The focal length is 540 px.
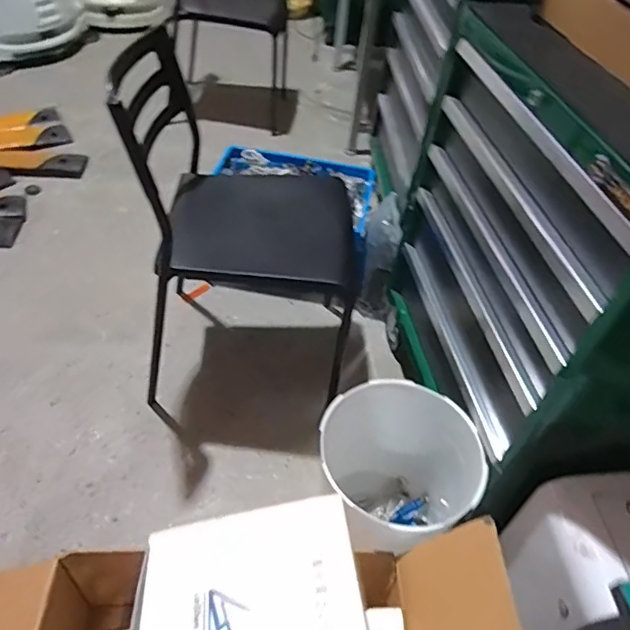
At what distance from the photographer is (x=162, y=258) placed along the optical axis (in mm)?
1052

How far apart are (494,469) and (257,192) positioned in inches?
32.77

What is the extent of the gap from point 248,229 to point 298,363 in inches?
14.68

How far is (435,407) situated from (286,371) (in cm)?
46.4

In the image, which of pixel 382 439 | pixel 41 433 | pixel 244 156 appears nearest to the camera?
pixel 382 439

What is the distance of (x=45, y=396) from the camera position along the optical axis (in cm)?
136.6

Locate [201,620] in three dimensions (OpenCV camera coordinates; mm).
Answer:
(-102, 275, 488)

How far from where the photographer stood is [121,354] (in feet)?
4.781

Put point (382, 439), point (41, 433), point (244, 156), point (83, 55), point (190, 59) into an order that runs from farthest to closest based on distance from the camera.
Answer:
point (83, 55) → point (190, 59) → point (244, 156) → point (41, 433) → point (382, 439)

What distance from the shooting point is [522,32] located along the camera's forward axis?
943 mm

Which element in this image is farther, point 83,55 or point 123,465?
point 83,55

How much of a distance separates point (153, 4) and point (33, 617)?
2.557 m

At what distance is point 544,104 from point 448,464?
73.8 cm

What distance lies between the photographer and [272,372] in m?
1.426

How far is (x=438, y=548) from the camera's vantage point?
32.96 inches

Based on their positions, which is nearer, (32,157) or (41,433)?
(41,433)

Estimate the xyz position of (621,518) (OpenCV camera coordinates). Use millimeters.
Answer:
(472, 313, 833)

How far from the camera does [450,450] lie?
1142mm

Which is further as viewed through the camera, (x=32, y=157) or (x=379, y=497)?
(x=32, y=157)

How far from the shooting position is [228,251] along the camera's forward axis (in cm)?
136.3

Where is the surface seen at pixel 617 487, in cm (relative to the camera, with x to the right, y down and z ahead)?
(48.1, 27.4, 85.9)

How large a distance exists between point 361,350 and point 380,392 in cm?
44.8

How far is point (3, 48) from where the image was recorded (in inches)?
85.55
